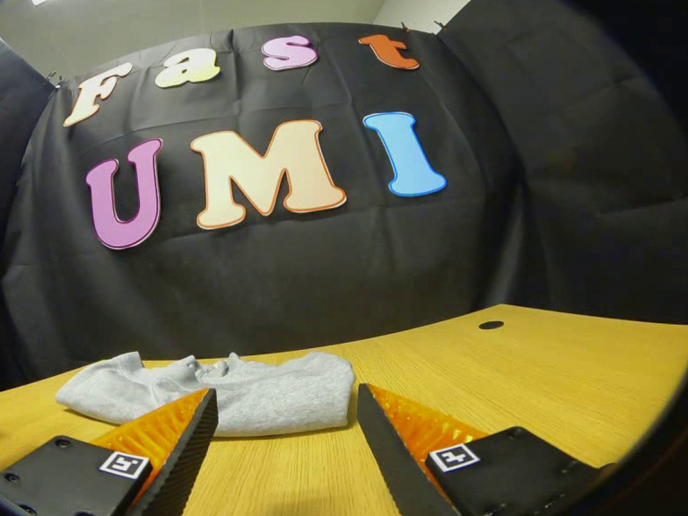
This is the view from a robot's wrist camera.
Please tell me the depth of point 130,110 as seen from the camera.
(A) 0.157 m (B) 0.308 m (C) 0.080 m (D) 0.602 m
(D) 0.602 m
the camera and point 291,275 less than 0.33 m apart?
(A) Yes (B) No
(B) No
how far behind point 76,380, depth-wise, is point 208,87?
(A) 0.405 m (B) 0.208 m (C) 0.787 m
(A) 0.405 m
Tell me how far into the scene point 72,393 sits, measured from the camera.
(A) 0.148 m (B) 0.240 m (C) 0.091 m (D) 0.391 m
(B) 0.240 m
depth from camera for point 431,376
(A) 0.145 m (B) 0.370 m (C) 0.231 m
(B) 0.370 m
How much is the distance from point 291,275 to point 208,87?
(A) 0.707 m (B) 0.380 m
(A) 0.707 m
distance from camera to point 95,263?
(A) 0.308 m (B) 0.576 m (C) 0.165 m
(B) 0.576 m
